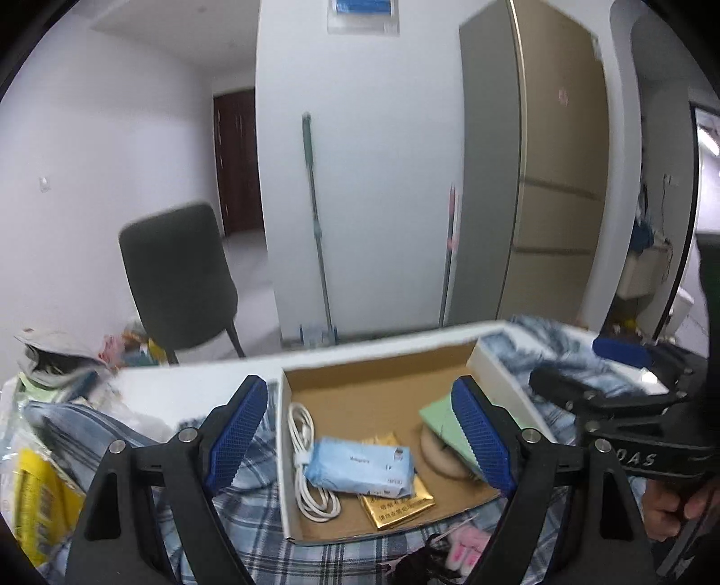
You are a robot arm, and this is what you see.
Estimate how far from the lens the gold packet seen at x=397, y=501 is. Approx. 18.0 cm.
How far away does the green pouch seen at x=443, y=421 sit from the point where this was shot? Approx. 22.4 cm.
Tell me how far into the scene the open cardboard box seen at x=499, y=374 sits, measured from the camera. Approx. 28.0 cm.
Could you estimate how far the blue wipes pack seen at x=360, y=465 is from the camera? Approx. 18.6 cm.
